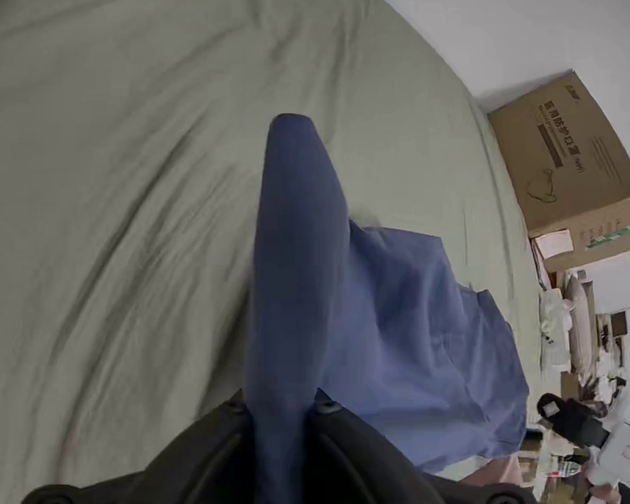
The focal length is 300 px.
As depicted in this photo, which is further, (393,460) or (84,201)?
(84,201)

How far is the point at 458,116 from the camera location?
2.134ft

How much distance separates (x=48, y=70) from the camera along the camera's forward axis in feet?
0.381

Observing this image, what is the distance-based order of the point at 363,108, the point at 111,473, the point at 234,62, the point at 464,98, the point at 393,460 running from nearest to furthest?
the point at 393,460, the point at 111,473, the point at 234,62, the point at 363,108, the point at 464,98

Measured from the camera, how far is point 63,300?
10.5 centimetres

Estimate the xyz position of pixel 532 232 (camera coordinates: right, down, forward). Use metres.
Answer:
(0.778, -0.076, 0.898)

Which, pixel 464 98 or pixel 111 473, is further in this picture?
pixel 464 98

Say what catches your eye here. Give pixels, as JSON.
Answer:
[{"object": "blue shirt", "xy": [289, 275]}]

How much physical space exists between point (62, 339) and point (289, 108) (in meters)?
0.237

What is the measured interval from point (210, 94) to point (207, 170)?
68mm

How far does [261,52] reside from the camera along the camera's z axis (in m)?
0.243

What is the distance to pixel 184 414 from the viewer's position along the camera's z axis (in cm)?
12.6

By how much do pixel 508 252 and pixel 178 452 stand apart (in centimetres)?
70.1

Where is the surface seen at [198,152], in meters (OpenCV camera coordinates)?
(-0.072, -0.064, 0.174)

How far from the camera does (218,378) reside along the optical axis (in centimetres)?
14.4

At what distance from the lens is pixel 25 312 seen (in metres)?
0.091

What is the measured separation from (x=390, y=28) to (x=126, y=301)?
2.549 feet

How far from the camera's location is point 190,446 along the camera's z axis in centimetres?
6.3
